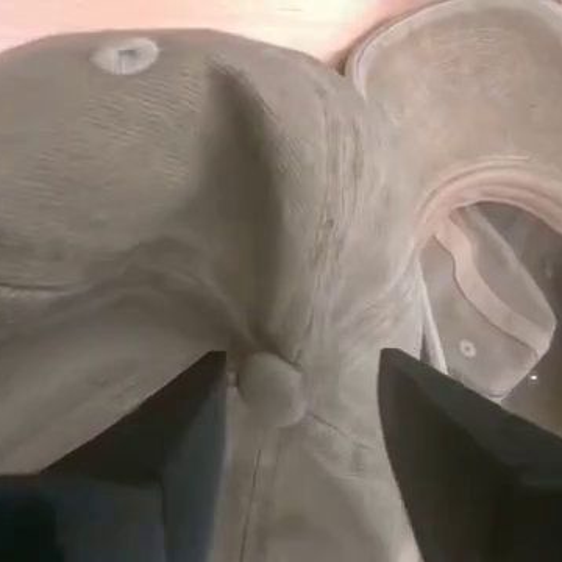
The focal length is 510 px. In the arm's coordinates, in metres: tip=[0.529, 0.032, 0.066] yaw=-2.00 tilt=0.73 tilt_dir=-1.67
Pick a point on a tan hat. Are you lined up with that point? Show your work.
Tan hat: at (476, 71)
Spot straight below the gripper: (304, 367)
Gap right in the picture ~ 0.150 m
Gap up in the picture ~ 0.097 m
Picture right, in the arm's axes = (cos(yaw), sin(yaw)) = (cos(-2.00), sin(-2.00)) = (-0.416, -0.909)
Picture up, in the arm's axes = (-sin(yaw), cos(yaw)) = (0.909, -0.416)
Move = gap right * picture right + gap up * picture up = 0.150 * (-0.416, -0.909) + 0.097 * (0.909, -0.416) = (0.026, -0.177) m
Target = tip + move = (0.529, 0.032) + (0.026, -0.177) = (0.555, -0.145) m
Distance to move = sqrt(0.026**2 + (-0.177)**2) = 0.179 m
Lined up (within 0.02 m)? 0.179 >= 0.02, so no
